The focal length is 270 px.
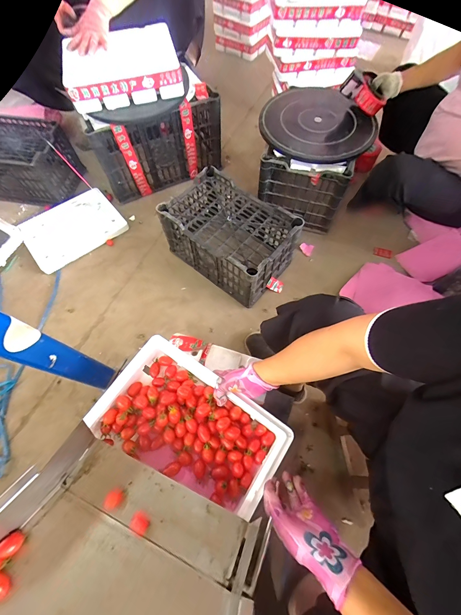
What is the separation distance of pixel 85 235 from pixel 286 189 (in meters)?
0.771

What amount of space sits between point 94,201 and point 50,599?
3.700 ft

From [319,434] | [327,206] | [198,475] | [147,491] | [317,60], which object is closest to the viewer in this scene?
[147,491]

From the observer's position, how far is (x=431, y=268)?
955mm

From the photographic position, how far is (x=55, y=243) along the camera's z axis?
1.011 metres

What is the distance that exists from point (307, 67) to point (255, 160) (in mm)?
395

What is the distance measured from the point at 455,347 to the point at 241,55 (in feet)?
5.933

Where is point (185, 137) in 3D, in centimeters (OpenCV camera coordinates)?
(-16.5, -62.3, 98.3)

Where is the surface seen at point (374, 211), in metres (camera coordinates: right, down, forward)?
(0.494, -0.328, 0.918)

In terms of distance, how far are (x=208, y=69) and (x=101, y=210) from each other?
89.8 centimetres

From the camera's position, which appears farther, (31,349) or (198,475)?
(198,475)

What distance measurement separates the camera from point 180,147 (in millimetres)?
1013

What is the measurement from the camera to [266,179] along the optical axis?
919mm

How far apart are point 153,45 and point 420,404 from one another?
1.150 m

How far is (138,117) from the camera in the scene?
2.916ft

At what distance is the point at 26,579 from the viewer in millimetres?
358

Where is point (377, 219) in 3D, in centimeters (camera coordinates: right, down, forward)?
(51.8, -31.1, 94.5)

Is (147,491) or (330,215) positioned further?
(330,215)

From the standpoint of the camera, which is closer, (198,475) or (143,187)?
(198,475)

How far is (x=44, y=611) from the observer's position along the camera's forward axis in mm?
340

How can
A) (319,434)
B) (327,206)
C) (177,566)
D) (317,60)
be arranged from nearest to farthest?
(177,566)
(319,434)
(327,206)
(317,60)

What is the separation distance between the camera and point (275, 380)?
0.463 m

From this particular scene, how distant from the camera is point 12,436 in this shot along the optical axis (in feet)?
2.523
